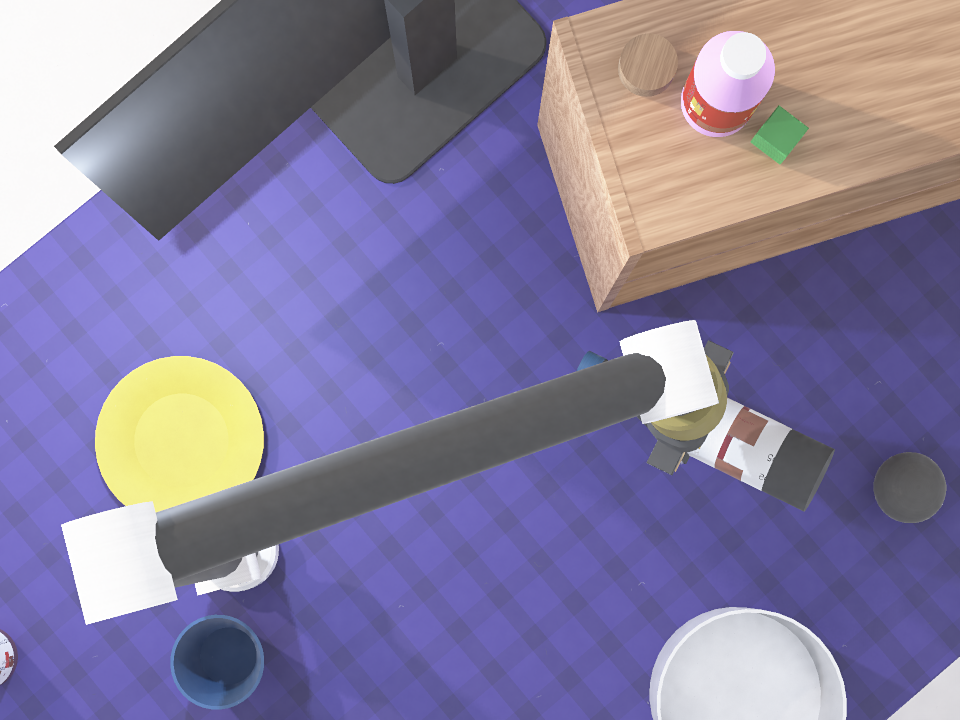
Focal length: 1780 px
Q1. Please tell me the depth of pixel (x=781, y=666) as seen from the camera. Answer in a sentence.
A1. From the lens, pixel (x=781, y=666) is about 1.69 m away.

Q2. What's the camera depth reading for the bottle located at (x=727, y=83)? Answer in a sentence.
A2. The bottle located at (x=727, y=83) has a depth from the camera of 1.25 m.

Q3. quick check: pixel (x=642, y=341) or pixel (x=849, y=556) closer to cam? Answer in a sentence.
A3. For pixel (x=642, y=341) versus pixel (x=849, y=556), closer to the camera is pixel (x=642, y=341).

